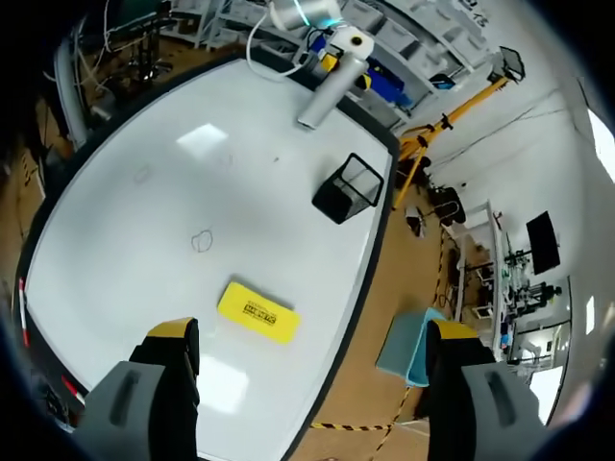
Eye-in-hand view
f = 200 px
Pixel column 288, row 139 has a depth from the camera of 397 mm.
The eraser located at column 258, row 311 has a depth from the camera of 247 mm.
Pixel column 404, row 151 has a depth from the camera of 1657 mm.
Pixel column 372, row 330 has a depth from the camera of 1271 mm.
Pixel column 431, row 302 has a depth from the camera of 1680 mm.
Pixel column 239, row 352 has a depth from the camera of 239 mm.
